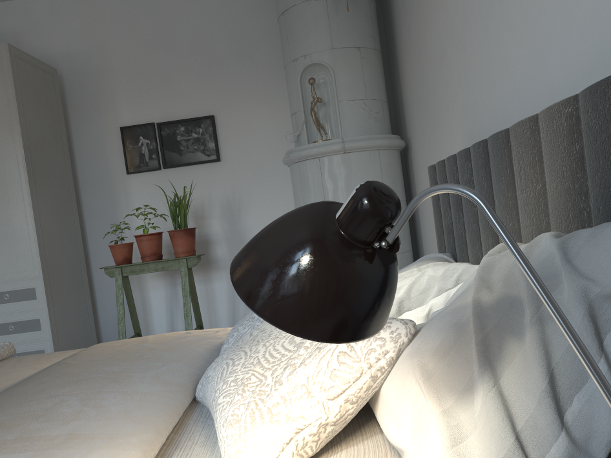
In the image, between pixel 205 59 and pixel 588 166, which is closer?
pixel 588 166

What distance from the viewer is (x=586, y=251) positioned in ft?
2.27

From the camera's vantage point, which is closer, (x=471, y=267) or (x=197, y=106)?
(x=471, y=267)

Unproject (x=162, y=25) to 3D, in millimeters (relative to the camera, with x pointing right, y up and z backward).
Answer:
(-1021, 1454, -4130)

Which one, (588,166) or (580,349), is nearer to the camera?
(580,349)

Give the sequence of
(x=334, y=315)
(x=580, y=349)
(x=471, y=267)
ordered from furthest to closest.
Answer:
(x=471, y=267) → (x=334, y=315) → (x=580, y=349)

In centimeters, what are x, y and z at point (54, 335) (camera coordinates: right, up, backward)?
(-153, -65, -349)

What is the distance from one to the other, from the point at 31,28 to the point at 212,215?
1.87 metres

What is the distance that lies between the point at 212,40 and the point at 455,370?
3.80 m

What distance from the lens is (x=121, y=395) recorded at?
117 cm

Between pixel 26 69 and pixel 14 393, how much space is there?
2917 millimetres

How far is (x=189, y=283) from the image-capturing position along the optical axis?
3.77 metres

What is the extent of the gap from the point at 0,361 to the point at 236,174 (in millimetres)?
2304

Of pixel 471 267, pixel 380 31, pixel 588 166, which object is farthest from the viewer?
pixel 380 31

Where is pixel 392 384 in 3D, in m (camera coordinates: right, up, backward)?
(0.13, -0.24, -0.86)

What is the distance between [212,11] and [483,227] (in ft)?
10.6

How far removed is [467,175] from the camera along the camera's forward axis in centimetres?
159

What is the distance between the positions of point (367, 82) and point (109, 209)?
2.08 meters

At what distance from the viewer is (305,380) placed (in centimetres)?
89

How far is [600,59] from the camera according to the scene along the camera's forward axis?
3.65 feet

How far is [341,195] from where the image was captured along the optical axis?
3.33 m

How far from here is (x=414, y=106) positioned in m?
3.27

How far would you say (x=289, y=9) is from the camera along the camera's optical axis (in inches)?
136
